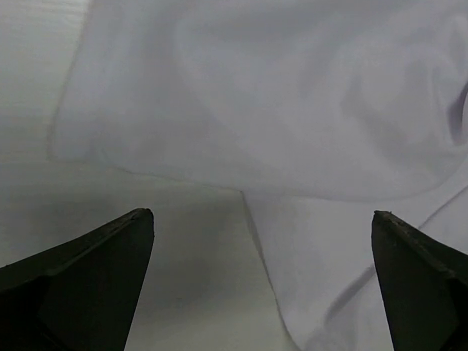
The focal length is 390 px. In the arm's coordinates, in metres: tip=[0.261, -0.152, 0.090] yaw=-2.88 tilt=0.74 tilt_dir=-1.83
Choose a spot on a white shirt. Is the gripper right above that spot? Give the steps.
White shirt: at (292, 81)
Going straight down, the gripper lands at: (206, 171)
Error right in the picture ≈ 0.052 m
Error up in the picture ≈ 0.049 m
Picture right, in the arm's axes = (cos(yaw), sin(yaw)) = (cos(-2.88), sin(-2.88)) = (-0.966, -0.259)
Picture up, in the arm's axes = (-sin(yaw), cos(yaw)) = (0.259, -0.966)
Move = error right · picture right + error up · picture up = 0.052 · (-0.966, -0.259) + 0.049 · (0.259, -0.966) = (-0.038, -0.061) m
Goal = tip + move = (0.261, -0.152) + (-0.038, -0.061) = (0.223, -0.213) m
Distance to move = √((-0.038)² + (-0.061)²) = 0.072 m
Lined up (within 0.02 m)? 0.072 ≥ 0.02, so no
